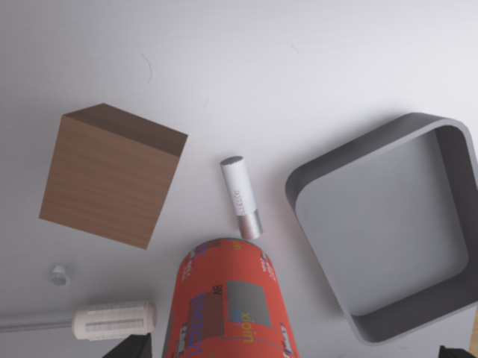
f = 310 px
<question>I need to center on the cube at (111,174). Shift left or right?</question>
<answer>Left.</answer>
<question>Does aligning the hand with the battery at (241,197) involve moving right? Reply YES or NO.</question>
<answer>NO.</answer>
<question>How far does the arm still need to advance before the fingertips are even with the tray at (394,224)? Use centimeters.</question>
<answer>Approximately 14.0 cm.</answer>
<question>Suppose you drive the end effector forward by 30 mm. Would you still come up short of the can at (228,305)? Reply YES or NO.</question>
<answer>YES.</answer>
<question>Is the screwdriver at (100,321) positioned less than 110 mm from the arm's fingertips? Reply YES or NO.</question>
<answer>NO.</answer>
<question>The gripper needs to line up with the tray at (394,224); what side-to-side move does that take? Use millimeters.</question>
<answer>86 mm to the right.</answer>
